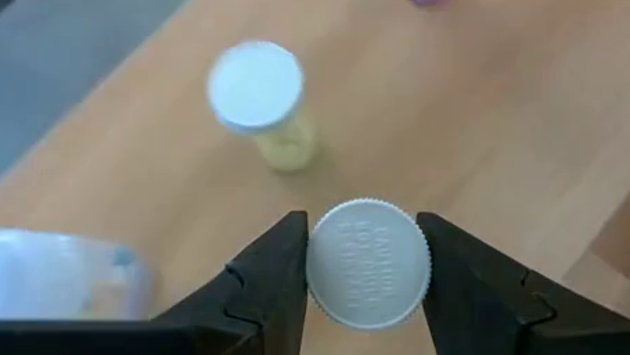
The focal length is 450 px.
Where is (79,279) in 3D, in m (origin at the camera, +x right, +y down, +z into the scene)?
(-0.062, 0.027, 0.121)

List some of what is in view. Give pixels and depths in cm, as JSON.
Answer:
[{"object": "pale yellow bottle", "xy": [263, 106], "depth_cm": 12.1}, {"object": "white-capped bottle", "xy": [366, 262], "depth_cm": 8.9}]

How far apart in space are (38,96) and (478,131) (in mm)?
1434

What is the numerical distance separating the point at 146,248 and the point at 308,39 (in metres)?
0.109

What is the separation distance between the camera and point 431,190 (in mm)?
171

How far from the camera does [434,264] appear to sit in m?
0.090

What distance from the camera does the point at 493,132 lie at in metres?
0.173

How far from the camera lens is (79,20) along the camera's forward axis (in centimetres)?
134.2

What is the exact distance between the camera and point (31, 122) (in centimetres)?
128.3

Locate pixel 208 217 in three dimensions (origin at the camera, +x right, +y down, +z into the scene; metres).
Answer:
(-0.042, 0.015, 0.180)

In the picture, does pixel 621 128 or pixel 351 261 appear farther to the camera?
pixel 621 128

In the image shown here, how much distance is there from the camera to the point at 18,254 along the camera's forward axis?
122 mm

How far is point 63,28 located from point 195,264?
1.447m

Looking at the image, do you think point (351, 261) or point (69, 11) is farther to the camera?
point (69, 11)

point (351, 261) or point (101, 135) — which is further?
point (101, 135)

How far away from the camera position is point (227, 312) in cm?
6.1

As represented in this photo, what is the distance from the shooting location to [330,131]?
0.181m
